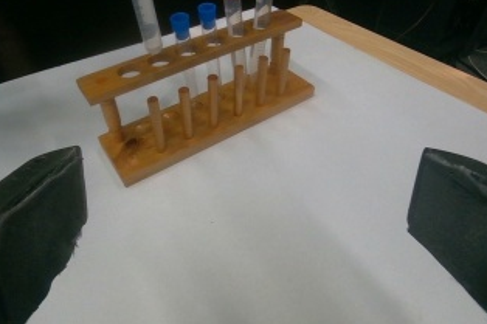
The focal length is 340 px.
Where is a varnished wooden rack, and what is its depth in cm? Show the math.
Position in the image: (148, 144)
Opposite edges: (108, 130), (288, 61)
Span in pixels = √((288 − 108)² + (130 − 61)²) = 193 px
Real span ≈ 19.6 cm
Depth = focal length × real span / span in pixels = 340 × 19.6 / 193 = 34.5 cm
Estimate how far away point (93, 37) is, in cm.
118.5
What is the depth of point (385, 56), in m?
0.497
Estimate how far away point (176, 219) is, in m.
0.285
